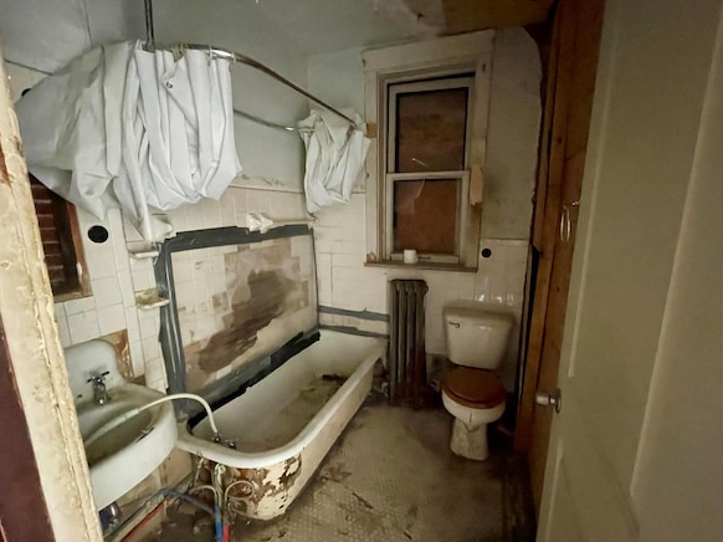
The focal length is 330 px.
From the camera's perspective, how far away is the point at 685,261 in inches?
16.4

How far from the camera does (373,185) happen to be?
8.01 feet

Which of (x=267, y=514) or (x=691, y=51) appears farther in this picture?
(x=267, y=514)

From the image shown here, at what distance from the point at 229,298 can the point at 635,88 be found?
1.91m

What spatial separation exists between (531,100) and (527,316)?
4.28ft

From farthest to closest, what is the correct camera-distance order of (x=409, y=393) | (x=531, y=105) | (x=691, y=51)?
(x=409, y=393), (x=531, y=105), (x=691, y=51)

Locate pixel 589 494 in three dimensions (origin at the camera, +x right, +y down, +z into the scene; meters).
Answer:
(0.47, 0.46, 0.67)

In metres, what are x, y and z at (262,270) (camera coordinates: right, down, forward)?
(-0.63, 0.00, 2.18)

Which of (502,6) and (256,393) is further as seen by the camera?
(256,393)

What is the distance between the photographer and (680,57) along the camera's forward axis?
45 centimetres

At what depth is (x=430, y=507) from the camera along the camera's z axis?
63.3 inches

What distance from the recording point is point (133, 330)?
4.79 feet

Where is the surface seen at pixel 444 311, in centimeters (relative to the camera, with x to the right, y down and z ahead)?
(58, 29, 231)

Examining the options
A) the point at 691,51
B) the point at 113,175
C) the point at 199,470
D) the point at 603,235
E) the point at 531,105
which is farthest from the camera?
the point at 531,105

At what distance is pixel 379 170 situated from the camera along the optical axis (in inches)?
95.6

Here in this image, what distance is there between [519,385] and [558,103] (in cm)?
156

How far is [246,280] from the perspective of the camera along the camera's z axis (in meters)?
2.06

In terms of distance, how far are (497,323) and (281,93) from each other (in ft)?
6.66

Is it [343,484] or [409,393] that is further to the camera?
[409,393]

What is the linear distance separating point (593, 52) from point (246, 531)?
2.40 metres

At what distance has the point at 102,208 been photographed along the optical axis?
119 centimetres

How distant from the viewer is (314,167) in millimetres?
2245

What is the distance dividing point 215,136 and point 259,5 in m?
1.17
